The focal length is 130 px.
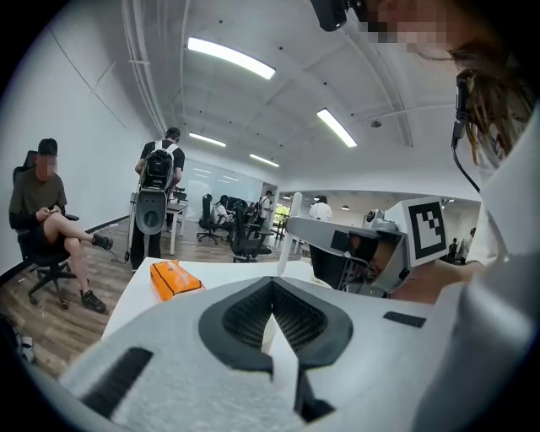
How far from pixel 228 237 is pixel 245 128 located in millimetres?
3608

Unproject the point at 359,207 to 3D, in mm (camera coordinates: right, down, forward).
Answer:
(4257, -348, 5330)

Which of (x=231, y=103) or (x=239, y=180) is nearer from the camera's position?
(x=231, y=103)

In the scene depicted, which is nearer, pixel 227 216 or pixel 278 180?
pixel 227 216

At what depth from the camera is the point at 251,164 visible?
528.3 centimetres

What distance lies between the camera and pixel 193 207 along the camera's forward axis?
4.304 m

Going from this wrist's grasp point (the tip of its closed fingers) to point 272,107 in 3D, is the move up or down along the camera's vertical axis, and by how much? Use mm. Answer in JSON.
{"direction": "up", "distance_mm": 2832}

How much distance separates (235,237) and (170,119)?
459.4 cm

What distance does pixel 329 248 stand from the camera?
0.126m

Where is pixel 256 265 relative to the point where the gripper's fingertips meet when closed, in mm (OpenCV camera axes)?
(-81, 219, 552)

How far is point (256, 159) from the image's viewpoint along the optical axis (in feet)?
17.512

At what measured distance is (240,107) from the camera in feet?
9.318

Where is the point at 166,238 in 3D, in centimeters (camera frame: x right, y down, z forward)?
(-218.4, 48.8, 222.9)

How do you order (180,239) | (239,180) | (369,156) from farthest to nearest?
(239,180)
(369,156)
(180,239)

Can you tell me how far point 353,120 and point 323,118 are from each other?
1.387m

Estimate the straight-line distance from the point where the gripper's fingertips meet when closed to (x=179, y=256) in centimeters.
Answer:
227.9

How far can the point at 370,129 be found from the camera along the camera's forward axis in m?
2.341

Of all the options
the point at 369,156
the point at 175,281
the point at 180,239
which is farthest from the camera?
the point at 369,156

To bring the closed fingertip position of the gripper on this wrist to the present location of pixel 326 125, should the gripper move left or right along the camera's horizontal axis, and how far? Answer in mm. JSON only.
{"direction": "right", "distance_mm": 1508}

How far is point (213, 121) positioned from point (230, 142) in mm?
1251

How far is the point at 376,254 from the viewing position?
0.107 metres

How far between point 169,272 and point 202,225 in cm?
270.9

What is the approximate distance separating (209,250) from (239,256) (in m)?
0.701

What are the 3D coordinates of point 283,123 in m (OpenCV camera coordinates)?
(0.401, -2.716, 3.278)

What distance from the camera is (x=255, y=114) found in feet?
10.050

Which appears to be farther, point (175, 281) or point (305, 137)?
point (305, 137)

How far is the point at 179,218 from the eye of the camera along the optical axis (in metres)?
3.597
